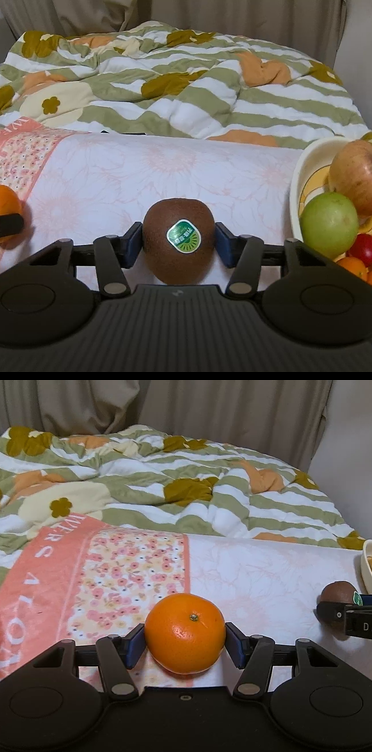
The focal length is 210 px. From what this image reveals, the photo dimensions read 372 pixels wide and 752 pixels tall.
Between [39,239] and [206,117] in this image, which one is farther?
[206,117]

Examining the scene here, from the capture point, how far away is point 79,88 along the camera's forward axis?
22.04 inches

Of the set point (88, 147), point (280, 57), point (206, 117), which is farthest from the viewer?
point (280, 57)

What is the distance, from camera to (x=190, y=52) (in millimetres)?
734

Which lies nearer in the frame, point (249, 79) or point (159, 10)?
point (249, 79)

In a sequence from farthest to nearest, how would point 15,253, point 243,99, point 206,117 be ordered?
point 243,99, point 206,117, point 15,253

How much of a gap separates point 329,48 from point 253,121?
2.985 ft

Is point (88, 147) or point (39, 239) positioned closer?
point (39, 239)

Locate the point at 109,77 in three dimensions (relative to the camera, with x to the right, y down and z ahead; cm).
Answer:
(-25.6, -36.2, 61.7)

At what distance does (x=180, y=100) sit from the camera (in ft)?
1.577

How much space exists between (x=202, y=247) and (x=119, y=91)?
583 millimetres

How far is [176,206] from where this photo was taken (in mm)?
134

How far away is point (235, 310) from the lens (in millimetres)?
49

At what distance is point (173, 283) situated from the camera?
4.88 inches

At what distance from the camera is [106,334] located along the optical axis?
0.039 metres

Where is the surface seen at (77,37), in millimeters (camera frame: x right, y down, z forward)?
(-597, -825, 859)

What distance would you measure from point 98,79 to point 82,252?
2.289ft

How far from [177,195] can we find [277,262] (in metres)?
0.116

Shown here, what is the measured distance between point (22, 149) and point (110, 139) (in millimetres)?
135

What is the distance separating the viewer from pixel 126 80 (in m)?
0.604

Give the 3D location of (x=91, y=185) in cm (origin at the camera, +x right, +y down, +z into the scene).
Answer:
(-9.4, 0.0, 19.7)

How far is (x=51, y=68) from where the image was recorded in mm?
647

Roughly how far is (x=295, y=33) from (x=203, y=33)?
1.921 feet
